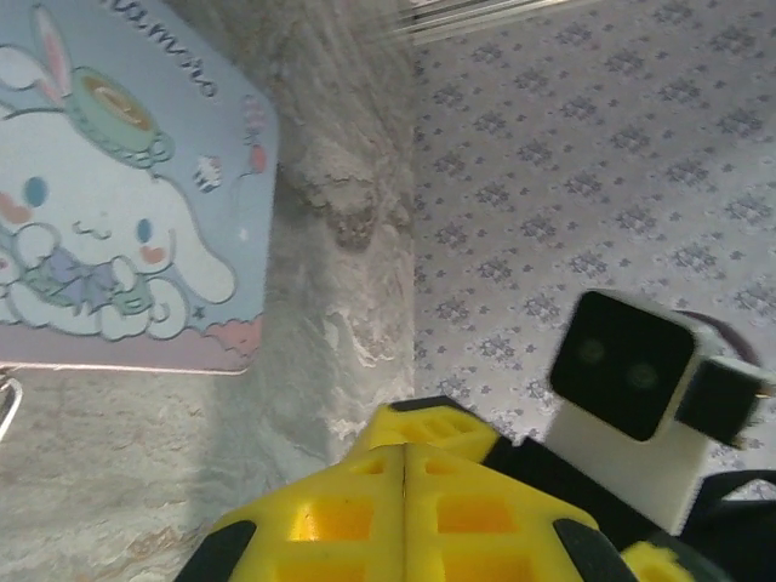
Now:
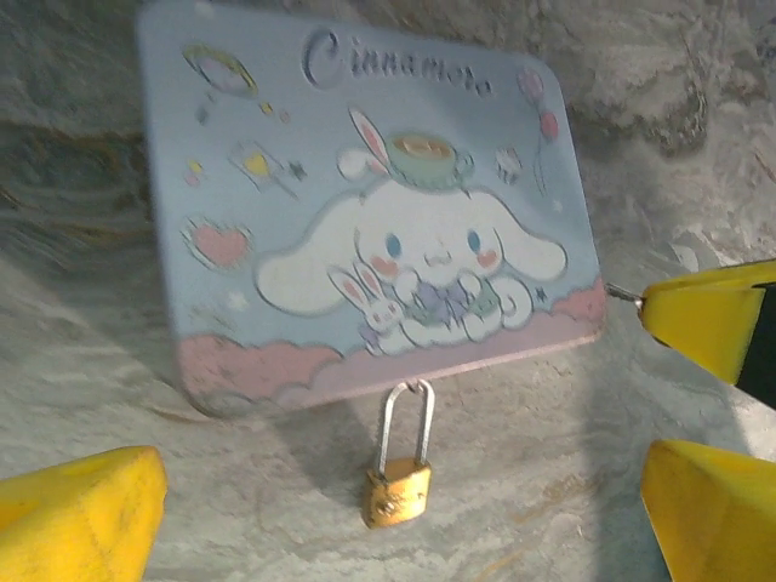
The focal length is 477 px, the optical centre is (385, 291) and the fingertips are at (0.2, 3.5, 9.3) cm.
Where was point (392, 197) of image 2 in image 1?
[57, 135]
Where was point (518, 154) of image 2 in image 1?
[221, 168]
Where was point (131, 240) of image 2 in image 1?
out of view
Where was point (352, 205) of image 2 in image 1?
out of view
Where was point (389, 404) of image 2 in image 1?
out of view
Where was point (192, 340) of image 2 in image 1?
out of view
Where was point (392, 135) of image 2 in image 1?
[86, 71]
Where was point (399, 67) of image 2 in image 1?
[123, 9]
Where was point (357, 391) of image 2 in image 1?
out of view
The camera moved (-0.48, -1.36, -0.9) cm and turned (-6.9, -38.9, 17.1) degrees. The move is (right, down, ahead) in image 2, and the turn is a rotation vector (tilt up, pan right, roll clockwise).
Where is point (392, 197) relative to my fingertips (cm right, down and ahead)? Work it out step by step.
Match in image 1: (57, 135)
Lens distortion: small
With the camera's turn undone = (57, 135) rotated by (6.9, 38.9, -17.1) degrees = (381, 150)
Disparity in y = 150 - 197 = -47 px
Pixels from centre = 150 - 291 = -141 px
Depth = (focal length * move down - pixels from centre * move ahead) / disparity = (477 * (-1.36) - (-141) * (-0.9)) / (-47) = (-648.72 - 126.9) / (-47) = -775.62 / (-47) = 16.5 cm
Right of the camera = (x - centre x) * depth / focal length = (392 - 385) * 16.5 / 477 = 0.2 cm
Down from the camera = (y - centre y) * depth / focal length = (197 - 291) * 16.5 / 477 = -3.3 cm
From the fingertips = (right, down, depth) - fingertips = (0.2, -3.3, 16.5) - (0.2, 3.5, 9.3) = (0.0, -6.8, 7.2) cm
Between the fingers? no
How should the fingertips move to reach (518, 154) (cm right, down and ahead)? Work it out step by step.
Match in image 1: (221, 168)
Lens distortion: small
With the camera's turn undone = (221, 168) rotated by (6.9, 38.9, -17.1) degrees = (513, 112)
Disparity in y = 112 - 154 = -42 px
Pixels from centre = 112 - 291 = -179 px
Depth = (focal length * move down - pixels from centre * move ahead) / disparity = (477 * (-1.36) - (-179) * (-0.9)) / (-42) = (-648.72 - 161.1) / (-42) = -809.82 / (-42) = 19.3 cm
Right of the camera = (x - centre x) * depth / focal length = (518 - 385) * 19.3 / 477 = 5.4 cm
Down from the camera = (y - centre y) * depth / focal length = (154 - 291) * 19.3 / 477 = -5.5 cm
From the fingertips = (right, down, depth) - fingertips = (5.4, -5.5, 19.3) - (0.2, 3.5, 9.3) = (5.2, -9.0, 10.0) cm
Between the fingers? no
